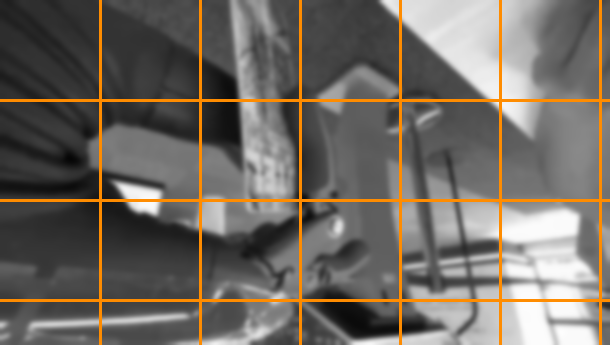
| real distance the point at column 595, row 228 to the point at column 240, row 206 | 10.4 feet |
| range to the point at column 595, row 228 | 8.8 feet |
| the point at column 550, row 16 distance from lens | 0.8 feet |
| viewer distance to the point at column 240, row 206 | 9.9 feet |
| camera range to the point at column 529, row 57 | 0.9 feet |
